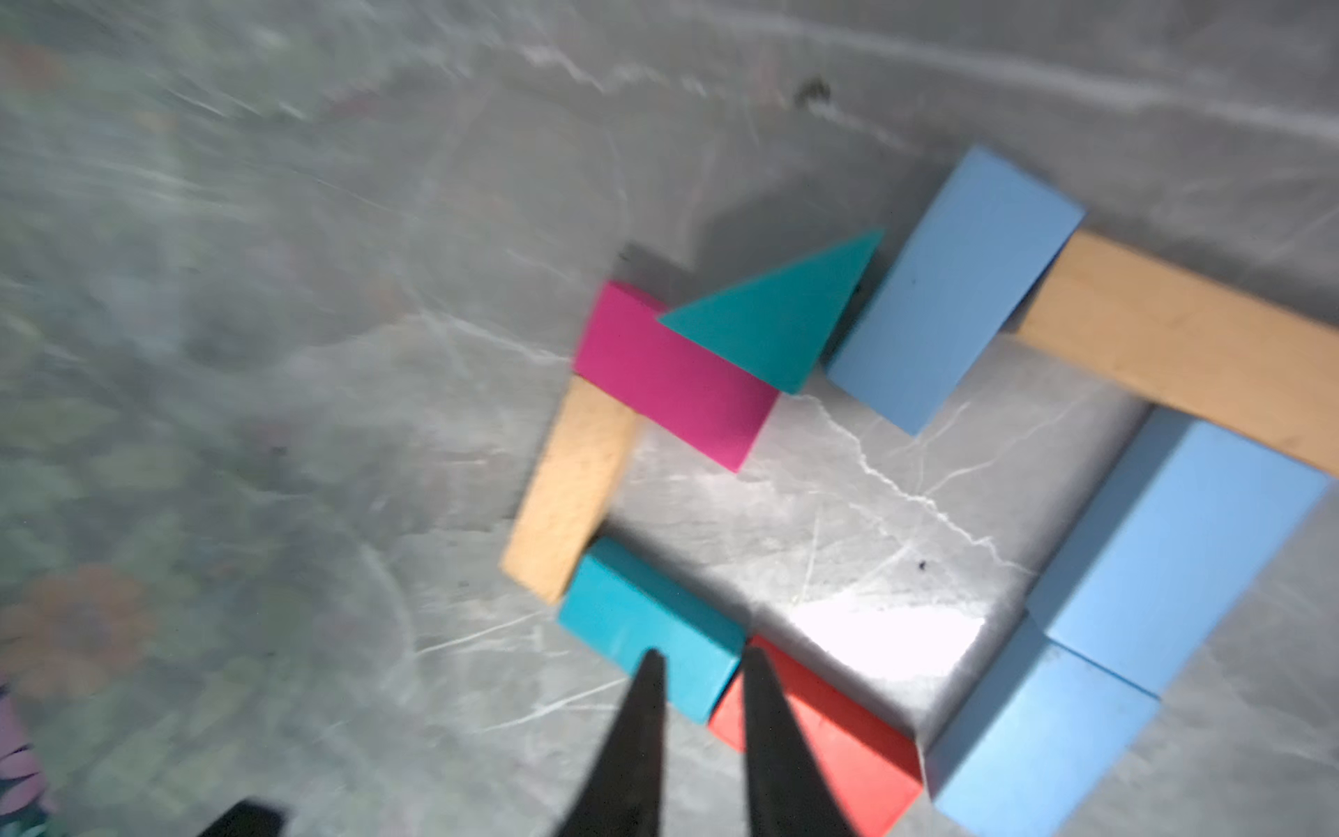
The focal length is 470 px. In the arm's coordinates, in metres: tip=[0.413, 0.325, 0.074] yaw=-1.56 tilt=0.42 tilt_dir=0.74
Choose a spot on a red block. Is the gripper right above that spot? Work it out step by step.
Red block: at (867, 757)
Where the gripper would land: (748, 551)
Offset right in the picture ≈ 0.038 m
Offset up in the picture ≈ -0.049 m
Picture right, in the arm's axes = (cos(yaw), sin(yaw)) = (cos(-1.56), sin(-1.56)) = (0.011, -1.000)
Picture up, in the arm's axes = (-sin(yaw), cos(yaw)) = (1.000, 0.011)
Move = offset right · picture right + offset up · picture up = 0.038 · (0.011, -1.000) + (-0.049) · (1.000, 0.011) = (-0.049, -0.039) m
Goal = tip + move = (0.413, 0.325) + (-0.049, -0.039) = (0.364, 0.286) m
Length of the move = √((-0.049)² + (-0.039)²) = 0.063 m
Lined up (within 0.02 m)? 0.063 ≥ 0.02, so no
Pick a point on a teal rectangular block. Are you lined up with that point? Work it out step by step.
Teal rectangular block: at (630, 612)
Where the gripper would land: (748, 551)
Offset right in the picture ≈ -0.035 m
Offset up in the picture ≈ -0.017 m
Picture right, in the arm's axes = (cos(yaw), sin(yaw)) = (cos(-1.56), sin(-1.56)) = (0.011, -1.000)
Picture up, in the arm's axes = (-sin(yaw), cos(yaw)) = (1.000, 0.011)
Move = offset right · picture right + offset up · picture up = -0.035 · (0.011, -1.000) + (-0.017) · (1.000, 0.011) = (-0.017, 0.035) m
Goal = tip + move = (0.413, 0.325) + (-0.017, 0.035) = (0.396, 0.360) m
Length of the move = √((-0.017)² + 0.035²) = 0.039 m
Lined up (within 0.02 m)? 0.039 ≥ 0.02, so no
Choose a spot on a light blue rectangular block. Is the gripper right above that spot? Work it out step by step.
Light blue rectangular block: at (987, 239)
Where the gripper would land: (748, 551)
Offset right in the picture ≈ 0.055 m
Offset up in the picture ≈ 0.085 m
Picture right, in the arm's axes = (cos(yaw), sin(yaw)) = (cos(-1.56), sin(-1.56)) = (0.011, -1.000)
Picture up, in the arm's axes = (-sin(yaw), cos(yaw)) = (1.000, 0.011)
Move = offset right · picture right + offset up · picture up = 0.055 · (0.011, -1.000) + 0.085 · (1.000, 0.011) = (0.086, -0.054) m
Goal = tip + move = (0.413, 0.325) + (0.086, -0.054) = (0.499, 0.271) m
Length of the move = √(0.086² + (-0.054)²) = 0.102 m
Lined up (within 0.02 m)? 0.102 ≥ 0.02, so no
